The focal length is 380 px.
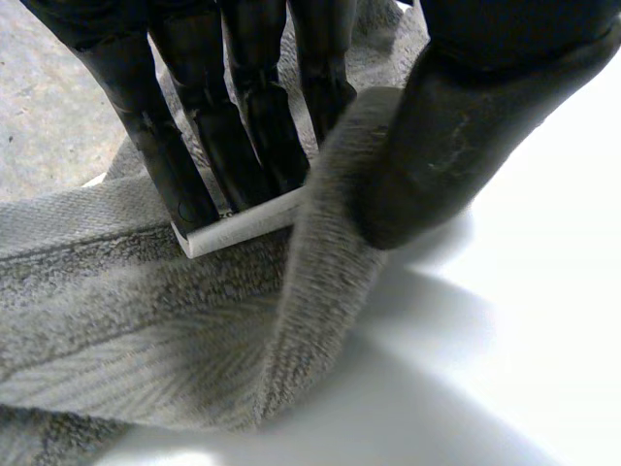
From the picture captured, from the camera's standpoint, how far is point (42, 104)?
0.536m

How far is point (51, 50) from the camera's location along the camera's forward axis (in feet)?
1.738

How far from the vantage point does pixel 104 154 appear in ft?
1.953

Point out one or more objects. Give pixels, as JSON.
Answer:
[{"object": "small white label", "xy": [243, 228]}, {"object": "towel", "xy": [146, 320]}]

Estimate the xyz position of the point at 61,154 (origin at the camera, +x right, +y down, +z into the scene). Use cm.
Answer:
(-37.3, -12.1, 56.3)

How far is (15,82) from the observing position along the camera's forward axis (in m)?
0.514

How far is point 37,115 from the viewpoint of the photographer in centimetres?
53.6

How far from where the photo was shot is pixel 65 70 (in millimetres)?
543

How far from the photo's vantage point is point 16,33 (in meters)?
0.505

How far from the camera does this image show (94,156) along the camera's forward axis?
0.589 meters

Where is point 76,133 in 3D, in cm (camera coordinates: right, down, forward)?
(-35.4, -15.4, 56.8)
